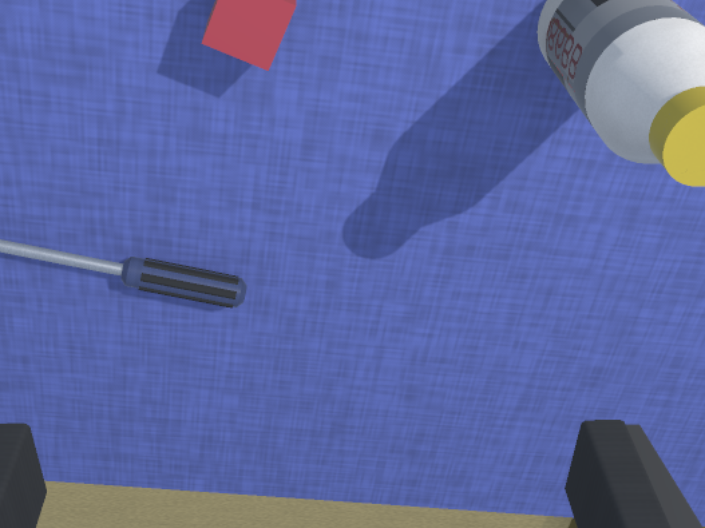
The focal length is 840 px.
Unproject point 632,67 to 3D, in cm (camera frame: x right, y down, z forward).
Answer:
(9.6, -6.7, 29.4)

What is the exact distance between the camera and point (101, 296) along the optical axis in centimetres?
44.4

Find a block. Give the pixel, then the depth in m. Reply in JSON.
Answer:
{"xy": [250, 14], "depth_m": 0.336}

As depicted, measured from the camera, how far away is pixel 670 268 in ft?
1.493

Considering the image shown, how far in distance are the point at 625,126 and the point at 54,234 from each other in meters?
0.278

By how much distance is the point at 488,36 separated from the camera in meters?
0.379

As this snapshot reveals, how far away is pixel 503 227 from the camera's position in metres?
0.435

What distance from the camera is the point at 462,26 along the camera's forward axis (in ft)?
1.230

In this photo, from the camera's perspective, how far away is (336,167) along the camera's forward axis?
410 millimetres

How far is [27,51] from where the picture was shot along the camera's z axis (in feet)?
1.208

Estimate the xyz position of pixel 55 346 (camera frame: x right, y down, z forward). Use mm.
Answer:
(-166, 46, 461)

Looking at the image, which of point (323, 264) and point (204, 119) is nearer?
point (204, 119)

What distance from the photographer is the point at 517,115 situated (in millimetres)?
401

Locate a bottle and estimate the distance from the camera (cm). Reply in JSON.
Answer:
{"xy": [648, 75], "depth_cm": 28.9}

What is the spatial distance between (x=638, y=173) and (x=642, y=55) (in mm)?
138

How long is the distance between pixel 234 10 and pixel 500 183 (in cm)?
16.0

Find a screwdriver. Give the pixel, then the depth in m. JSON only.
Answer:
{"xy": [133, 272], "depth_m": 0.419}

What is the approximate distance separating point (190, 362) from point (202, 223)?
9.3 centimetres
